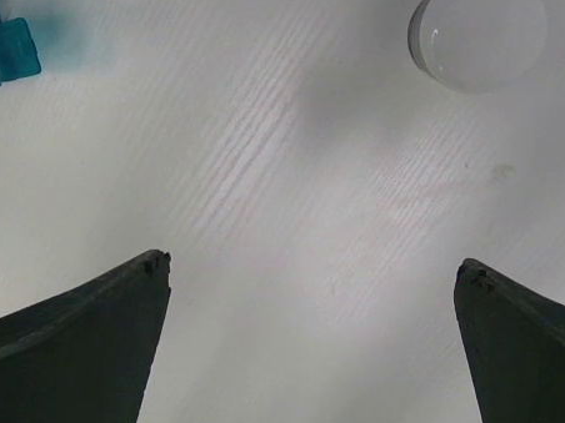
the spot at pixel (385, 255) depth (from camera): 30.6 centimeters
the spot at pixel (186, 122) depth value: 29.6 centimeters
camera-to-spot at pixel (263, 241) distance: 31.5 centimeters
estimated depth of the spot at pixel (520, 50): 17.7 centimeters
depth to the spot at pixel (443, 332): 31.8 centimeters
